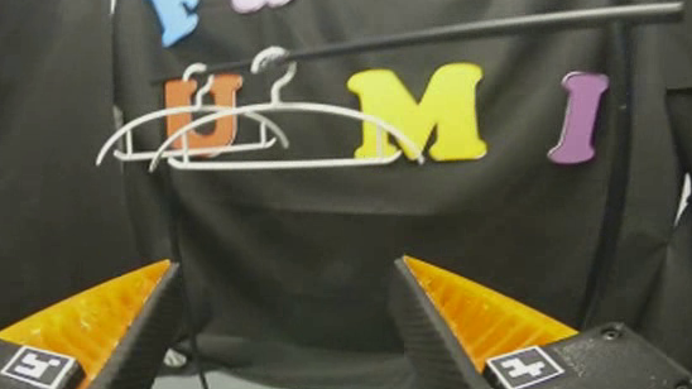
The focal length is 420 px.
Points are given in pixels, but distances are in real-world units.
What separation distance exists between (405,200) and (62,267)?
1167 millimetres

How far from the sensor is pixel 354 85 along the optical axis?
1.062 metres

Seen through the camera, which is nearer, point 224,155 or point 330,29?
point 330,29

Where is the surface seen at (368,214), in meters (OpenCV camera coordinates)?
(0.065, 0.066, 1.167)

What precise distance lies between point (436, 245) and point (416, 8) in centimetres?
74.8

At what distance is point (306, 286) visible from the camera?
131.4 centimetres

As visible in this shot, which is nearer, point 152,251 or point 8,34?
point 8,34

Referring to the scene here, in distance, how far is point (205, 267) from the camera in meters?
1.407

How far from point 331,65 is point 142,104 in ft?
2.341

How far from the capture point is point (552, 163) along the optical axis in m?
0.992

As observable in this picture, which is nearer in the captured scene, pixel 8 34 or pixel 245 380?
pixel 8 34

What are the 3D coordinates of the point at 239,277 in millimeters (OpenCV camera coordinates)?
(-365, 345, 1378)

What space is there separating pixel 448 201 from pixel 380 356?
732 mm

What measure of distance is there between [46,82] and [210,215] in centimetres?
76.3

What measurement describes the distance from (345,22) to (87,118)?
3.081 ft

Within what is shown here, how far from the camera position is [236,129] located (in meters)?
1.200

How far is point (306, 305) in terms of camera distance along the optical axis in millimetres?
1344

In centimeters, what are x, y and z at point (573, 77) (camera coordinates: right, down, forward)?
(62.2, -31.0, 90.9)

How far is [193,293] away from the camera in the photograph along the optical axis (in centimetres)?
147.0

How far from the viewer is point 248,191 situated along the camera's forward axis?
125.4cm

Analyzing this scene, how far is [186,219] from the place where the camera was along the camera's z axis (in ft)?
4.456
